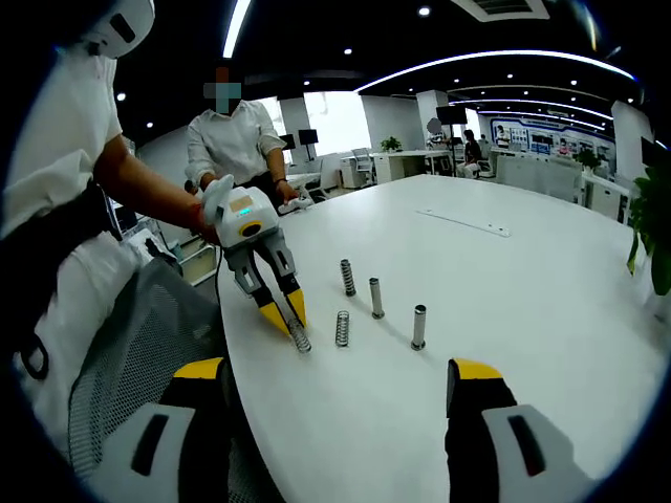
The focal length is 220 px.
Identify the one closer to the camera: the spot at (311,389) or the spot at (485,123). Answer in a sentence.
Of the two, the spot at (311,389) and the spot at (485,123), the one nearest the camera is the spot at (311,389).
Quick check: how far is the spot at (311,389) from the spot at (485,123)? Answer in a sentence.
In the real scene, the spot at (311,389) and the spot at (485,123) are separated by 8.44 meters, point to point.
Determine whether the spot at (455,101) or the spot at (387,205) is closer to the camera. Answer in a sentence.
In this photo, of the spot at (455,101) and the spot at (387,205), the one closer to the camera is the spot at (387,205).
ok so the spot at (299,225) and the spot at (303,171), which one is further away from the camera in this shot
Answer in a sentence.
Ranking the spot at (299,225) and the spot at (303,171) by depth, the farther comes out as the spot at (303,171).
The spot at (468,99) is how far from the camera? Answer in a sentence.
The camera's distance to the spot at (468,99) comes out to 4.62 meters.
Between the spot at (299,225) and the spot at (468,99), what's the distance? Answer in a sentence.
The Euclidean distance from the spot at (299,225) to the spot at (468,99) measures 7.48 meters.
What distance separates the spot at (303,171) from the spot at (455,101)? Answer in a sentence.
The spot at (455,101) lies at a distance from the spot at (303,171) of about 5.30 meters.
